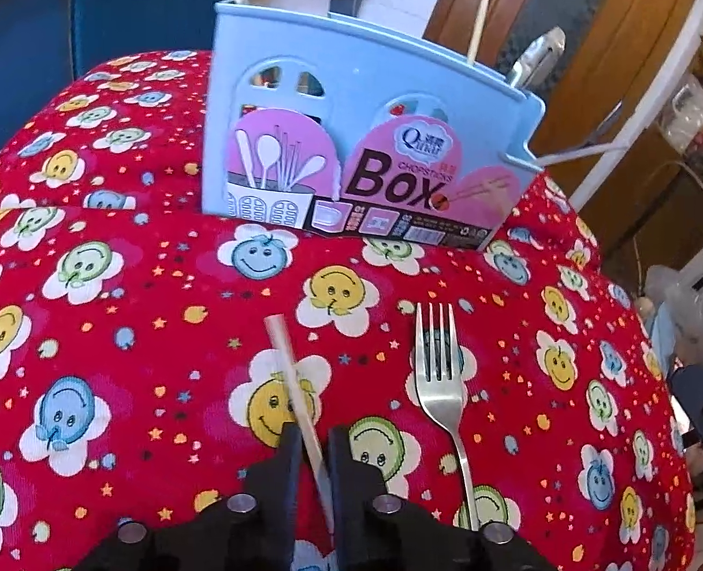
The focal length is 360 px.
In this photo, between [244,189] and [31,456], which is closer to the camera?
[31,456]

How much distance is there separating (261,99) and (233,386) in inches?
4.67

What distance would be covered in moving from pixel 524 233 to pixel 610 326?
0.11 metres

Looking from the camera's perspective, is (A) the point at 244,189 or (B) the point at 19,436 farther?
(A) the point at 244,189

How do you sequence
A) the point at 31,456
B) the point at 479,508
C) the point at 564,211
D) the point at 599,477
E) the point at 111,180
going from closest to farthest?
the point at 31,456 < the point at 479,508 < the point at 599,477 < the point at 111,180 < the point at 564,211

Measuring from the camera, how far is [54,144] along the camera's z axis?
178 millimetres

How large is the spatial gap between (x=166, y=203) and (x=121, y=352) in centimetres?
11.0

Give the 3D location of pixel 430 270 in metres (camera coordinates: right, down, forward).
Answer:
(0.043, -0.009, 0.194)

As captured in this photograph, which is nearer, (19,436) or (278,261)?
(19,436)

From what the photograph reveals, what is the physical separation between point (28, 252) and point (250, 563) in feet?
0.59

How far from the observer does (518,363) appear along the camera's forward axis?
6.75 inches

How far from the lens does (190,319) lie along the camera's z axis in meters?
0.13

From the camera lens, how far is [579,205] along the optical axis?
128.0 cm

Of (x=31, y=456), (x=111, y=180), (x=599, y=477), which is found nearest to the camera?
(x=31, y=456)

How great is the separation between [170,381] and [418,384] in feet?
0.33

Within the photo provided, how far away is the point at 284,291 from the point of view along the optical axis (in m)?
0.15

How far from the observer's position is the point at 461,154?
167 mm

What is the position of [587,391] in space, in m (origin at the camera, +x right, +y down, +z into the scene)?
(0.148, 0.058, 0.178)

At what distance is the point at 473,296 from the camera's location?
0.625 ft

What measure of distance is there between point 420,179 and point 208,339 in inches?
4.97

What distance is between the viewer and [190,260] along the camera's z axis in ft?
0.50

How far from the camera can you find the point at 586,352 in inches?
7.84

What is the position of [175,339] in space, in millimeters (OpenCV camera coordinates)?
(-68, 20, 126)
